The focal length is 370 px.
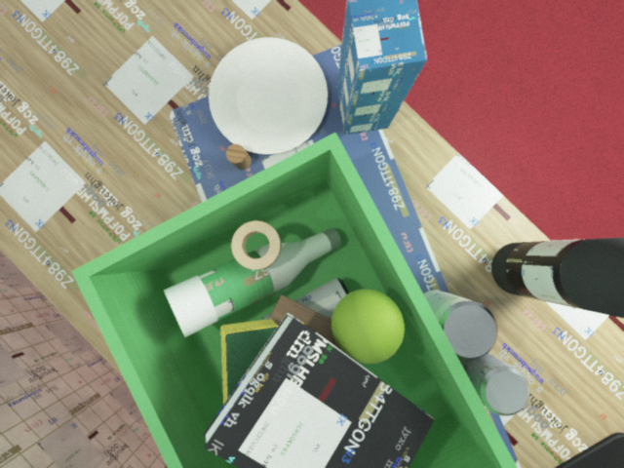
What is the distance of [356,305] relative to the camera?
36.1cm

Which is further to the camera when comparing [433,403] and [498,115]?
[498,115]

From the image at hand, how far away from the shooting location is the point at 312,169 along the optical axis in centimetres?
41.5

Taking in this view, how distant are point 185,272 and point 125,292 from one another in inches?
4.75

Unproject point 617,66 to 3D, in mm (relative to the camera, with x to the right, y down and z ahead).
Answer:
(1044, -571, 1250)

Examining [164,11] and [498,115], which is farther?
[498,115]

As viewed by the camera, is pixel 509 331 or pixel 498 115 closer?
pixel 509 331

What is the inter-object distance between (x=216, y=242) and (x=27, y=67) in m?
0.39

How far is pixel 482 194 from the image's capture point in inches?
21.10

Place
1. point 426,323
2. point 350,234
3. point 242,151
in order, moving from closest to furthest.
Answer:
1. point 426,323
2. point 242,151
3. point 350,234

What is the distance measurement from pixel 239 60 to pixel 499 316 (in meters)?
0.53

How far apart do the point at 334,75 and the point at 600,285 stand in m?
0.42

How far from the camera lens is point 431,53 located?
1262mm

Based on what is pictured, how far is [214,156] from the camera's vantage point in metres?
0.54

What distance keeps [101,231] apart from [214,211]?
0.27 m

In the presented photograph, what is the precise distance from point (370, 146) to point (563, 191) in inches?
40.39

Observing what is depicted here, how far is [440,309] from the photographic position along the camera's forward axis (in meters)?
0.43

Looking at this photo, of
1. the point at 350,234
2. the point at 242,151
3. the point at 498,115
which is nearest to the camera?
the point at 242,151

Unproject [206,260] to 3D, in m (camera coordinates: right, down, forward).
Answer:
(-0.154, 0.039, 0.533)

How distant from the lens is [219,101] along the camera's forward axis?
53.4 centimetres

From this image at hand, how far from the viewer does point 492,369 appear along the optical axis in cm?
39.6

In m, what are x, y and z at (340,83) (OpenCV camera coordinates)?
(0.039, -0.203, 0.492)

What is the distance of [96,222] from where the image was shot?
1.777 ft
